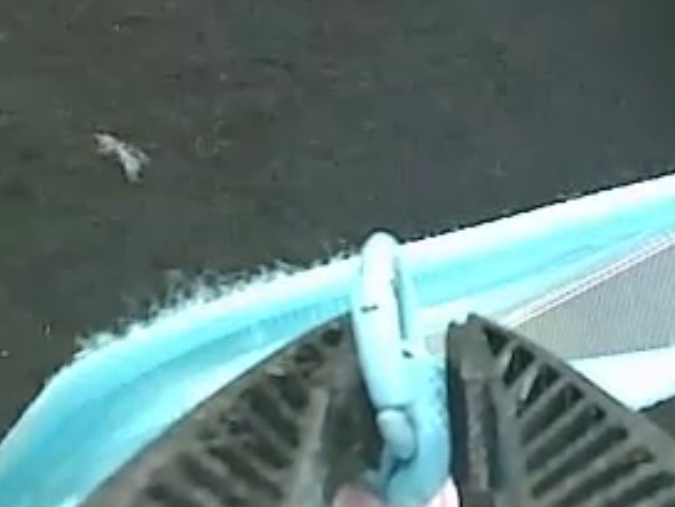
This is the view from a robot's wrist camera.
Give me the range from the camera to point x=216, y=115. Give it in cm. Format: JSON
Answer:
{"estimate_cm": 37.2}
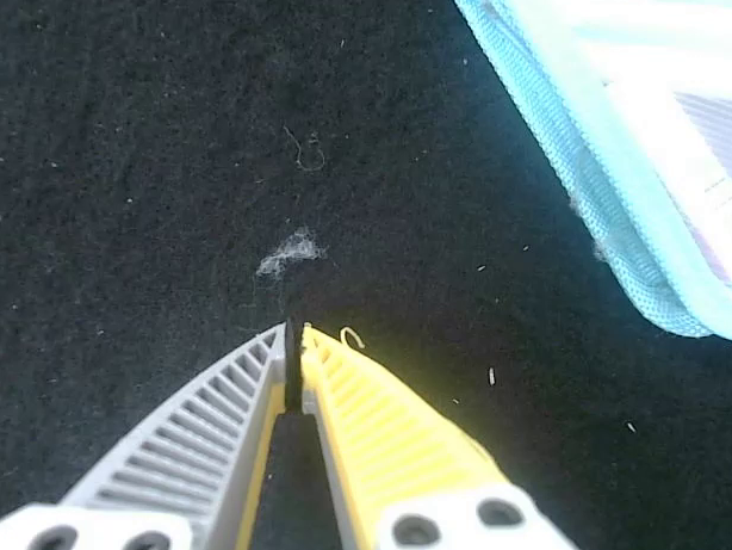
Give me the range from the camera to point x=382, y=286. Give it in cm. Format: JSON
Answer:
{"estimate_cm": 18.1}
